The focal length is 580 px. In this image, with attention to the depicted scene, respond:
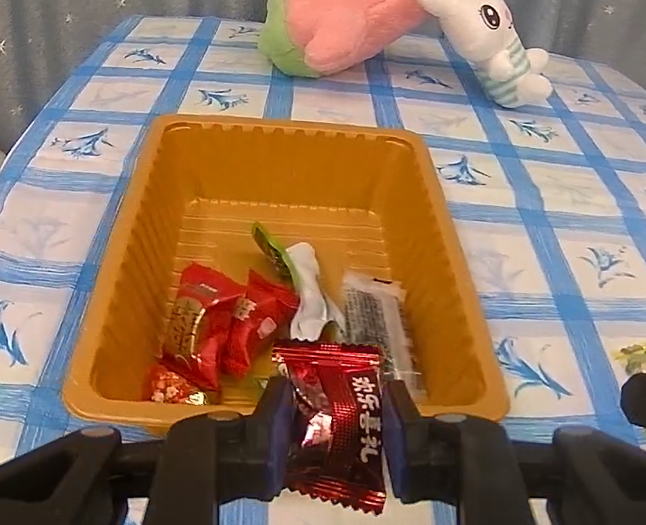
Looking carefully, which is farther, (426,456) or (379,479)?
(379,479)

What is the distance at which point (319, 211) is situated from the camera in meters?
0.471

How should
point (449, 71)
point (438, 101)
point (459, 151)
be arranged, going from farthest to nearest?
point (449, 71) → point (438, 101) → point (459, 151)

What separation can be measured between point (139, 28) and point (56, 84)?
0.862 ft

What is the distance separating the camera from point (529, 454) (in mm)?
93

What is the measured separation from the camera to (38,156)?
0.486 meters

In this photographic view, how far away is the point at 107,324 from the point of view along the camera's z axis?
0.285 meters

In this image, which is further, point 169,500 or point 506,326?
point 506,326

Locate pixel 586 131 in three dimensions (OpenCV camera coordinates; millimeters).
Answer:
(320, -159, 639)

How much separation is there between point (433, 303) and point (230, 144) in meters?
0.205

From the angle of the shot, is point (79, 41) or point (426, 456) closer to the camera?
point (426, 456)

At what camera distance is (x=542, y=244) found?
47.2 centimetres

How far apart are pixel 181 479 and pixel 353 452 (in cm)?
7.7

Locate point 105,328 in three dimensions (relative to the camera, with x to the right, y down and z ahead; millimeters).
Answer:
(-112, 34, 282)

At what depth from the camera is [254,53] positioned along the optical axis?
2.297 feet

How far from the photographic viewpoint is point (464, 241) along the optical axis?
0.464 metres

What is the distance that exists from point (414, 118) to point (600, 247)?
0.247 metres

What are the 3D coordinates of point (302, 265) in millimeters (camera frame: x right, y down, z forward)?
(-14, 2, 386)

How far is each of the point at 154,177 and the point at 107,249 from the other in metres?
0.084

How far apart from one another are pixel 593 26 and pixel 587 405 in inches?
30.82

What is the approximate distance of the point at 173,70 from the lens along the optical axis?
64.2 centimetres

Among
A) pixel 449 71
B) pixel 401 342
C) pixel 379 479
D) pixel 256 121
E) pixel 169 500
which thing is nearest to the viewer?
pixel 169 500

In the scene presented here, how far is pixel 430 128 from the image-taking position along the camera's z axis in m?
0.593
